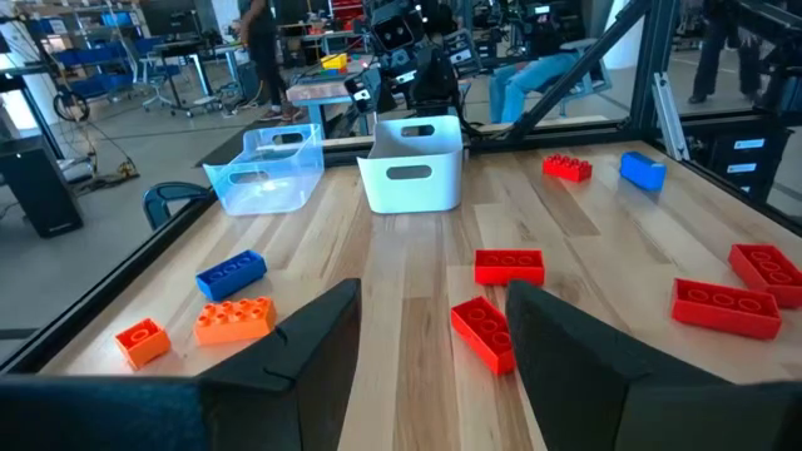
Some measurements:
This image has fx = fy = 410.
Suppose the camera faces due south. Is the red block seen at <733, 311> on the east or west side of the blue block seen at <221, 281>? West.
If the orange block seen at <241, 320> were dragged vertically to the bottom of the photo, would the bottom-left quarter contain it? Yes.
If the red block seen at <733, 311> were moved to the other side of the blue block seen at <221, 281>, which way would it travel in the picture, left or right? Left.
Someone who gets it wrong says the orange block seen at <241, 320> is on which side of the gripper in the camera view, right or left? Right.
